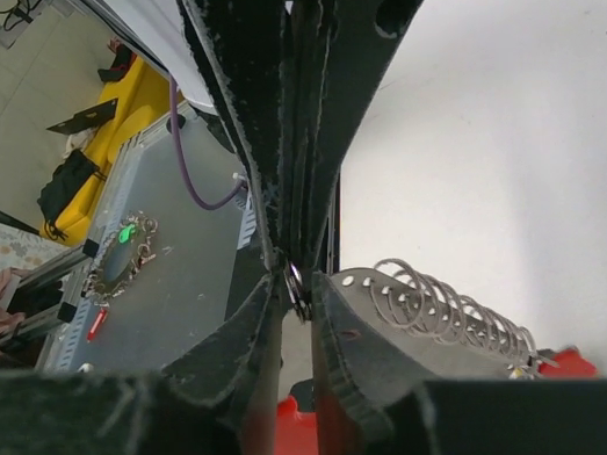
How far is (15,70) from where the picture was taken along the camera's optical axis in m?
2.753

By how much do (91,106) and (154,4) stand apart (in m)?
2.944

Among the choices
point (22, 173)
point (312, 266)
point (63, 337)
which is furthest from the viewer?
point (22, 173)

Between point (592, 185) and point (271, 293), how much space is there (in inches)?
12.49

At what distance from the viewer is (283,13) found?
0.090 m

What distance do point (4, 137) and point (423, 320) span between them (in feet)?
9.781

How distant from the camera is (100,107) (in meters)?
2.824

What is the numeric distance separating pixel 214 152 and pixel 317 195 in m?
0.669

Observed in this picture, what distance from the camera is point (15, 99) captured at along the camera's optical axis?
2.715 metres

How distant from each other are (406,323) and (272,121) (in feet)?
0.308

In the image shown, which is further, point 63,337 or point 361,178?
point 63,337

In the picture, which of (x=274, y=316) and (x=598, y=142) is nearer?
(x=274, y=316)

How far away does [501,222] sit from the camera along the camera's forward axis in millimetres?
387

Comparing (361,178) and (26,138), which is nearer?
(361,178)

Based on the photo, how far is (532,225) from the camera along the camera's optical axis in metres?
0.369

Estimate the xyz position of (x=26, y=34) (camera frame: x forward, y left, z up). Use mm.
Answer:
(2857, 1607, 1119)

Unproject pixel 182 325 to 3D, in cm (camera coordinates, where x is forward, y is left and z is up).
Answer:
(59.5, 14.4, -11.7)

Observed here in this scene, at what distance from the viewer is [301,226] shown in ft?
0.435

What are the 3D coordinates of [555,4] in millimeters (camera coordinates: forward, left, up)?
(467, -237, 210)

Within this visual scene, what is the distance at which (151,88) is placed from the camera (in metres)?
2.834

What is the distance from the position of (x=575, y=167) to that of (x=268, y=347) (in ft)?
1.145

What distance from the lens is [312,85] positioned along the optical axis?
0.104m

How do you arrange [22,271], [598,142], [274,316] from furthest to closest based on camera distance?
[22,271], [598,142], [274,316]
